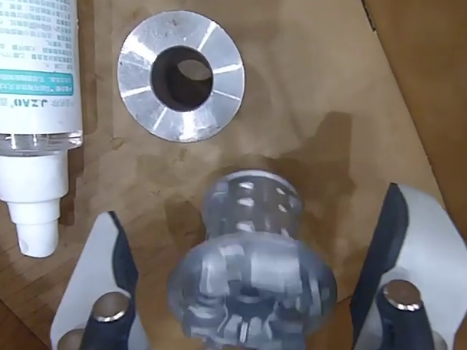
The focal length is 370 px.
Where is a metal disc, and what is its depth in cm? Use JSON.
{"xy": [182, 105], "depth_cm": 15.1}
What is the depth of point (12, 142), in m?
0.121
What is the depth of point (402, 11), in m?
0.127
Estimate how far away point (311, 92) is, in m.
0.165
